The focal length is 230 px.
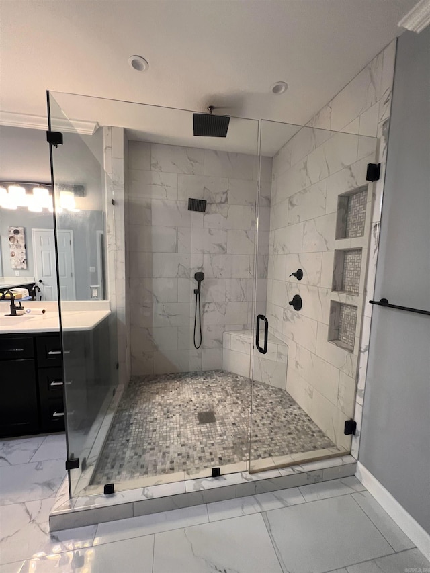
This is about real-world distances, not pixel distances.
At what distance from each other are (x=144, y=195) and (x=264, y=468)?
2.57 meters

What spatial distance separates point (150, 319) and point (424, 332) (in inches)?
90.3

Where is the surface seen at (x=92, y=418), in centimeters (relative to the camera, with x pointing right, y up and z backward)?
(-93, -100, -171)

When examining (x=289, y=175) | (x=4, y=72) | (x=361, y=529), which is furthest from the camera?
(x=289, y=175)

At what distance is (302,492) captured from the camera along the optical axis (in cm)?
140

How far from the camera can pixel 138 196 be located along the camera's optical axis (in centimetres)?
238

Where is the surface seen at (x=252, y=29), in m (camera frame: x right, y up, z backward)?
(0.20, 1.36, -1.19)

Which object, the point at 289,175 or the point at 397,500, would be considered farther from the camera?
the point at 289,175

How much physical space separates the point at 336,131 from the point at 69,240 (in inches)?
78.0

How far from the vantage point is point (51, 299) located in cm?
213

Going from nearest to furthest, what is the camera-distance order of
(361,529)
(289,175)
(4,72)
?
(361,529), (4,72), (289,175)

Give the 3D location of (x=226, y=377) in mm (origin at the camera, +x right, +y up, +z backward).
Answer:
(129, -1064, -2625)

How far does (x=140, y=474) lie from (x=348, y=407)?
1.44 m

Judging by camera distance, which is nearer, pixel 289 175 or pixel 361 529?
pixel 361 529

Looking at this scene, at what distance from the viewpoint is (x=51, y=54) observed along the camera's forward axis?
4.48ft

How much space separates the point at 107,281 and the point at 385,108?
244cm

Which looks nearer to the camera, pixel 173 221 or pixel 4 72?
pixel 4 72

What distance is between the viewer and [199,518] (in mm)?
1227

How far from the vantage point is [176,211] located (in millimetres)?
2486

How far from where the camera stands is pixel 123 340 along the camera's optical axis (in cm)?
236

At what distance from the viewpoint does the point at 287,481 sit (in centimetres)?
142

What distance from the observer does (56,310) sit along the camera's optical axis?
2189mm

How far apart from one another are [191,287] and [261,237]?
3.21 feet
